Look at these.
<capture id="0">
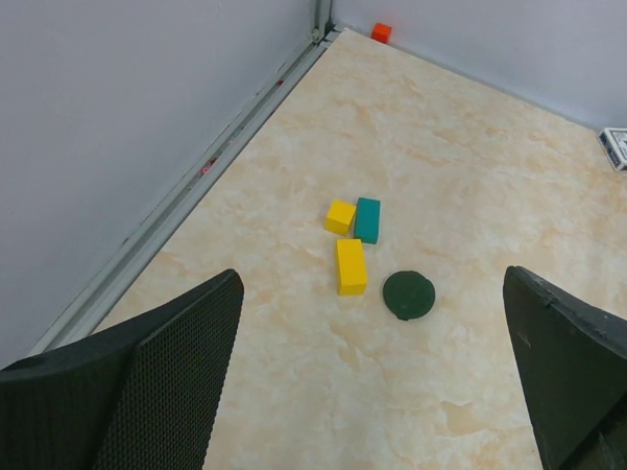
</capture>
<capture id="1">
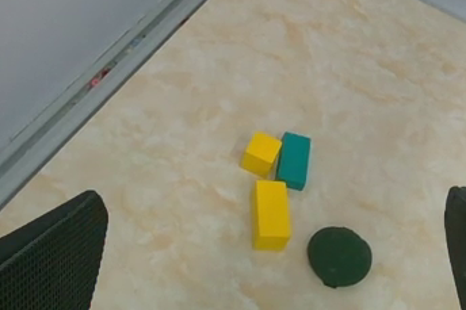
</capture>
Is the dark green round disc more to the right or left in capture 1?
right
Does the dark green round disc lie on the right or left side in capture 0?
right
